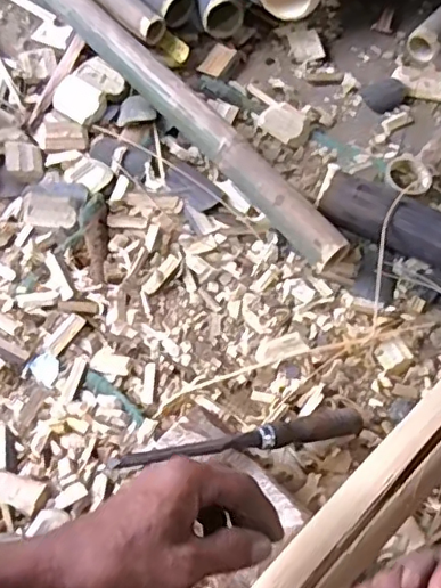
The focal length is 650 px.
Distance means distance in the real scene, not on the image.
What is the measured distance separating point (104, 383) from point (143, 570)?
0.294 meters

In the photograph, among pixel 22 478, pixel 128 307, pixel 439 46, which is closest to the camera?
pixel 22 478

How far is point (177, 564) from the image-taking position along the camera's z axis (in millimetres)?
356

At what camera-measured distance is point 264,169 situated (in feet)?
2.302

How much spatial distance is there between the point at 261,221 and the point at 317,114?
0.180m

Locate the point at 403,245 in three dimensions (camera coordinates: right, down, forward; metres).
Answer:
(0.190, -0.050, 0.674)

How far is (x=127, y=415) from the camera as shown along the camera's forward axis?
2.015 ft

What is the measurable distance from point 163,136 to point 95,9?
0.183 meters

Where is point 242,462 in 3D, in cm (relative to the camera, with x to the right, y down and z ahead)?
(1.9, 14.7, 56.1)

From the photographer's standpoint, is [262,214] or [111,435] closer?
[111,435]

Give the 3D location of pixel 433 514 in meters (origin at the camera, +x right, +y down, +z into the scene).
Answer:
(0.194, 0.201, 0.585)

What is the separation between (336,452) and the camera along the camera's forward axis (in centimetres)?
59.5

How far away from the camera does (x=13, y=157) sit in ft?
2.415

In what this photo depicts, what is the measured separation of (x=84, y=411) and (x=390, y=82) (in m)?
0.556

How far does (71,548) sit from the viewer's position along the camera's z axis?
13.62 inches

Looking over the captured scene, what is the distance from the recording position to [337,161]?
774 millimetres

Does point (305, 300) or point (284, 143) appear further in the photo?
point (284, 143)

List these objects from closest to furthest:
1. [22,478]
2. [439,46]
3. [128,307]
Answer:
1. [22,478]
2. [128,307]
3. [439,46]

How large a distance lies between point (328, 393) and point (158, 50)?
0.480 metres

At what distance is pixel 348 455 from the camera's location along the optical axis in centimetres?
59.5

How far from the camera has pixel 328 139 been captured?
0.790 metres

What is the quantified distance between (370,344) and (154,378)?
0.732 feet
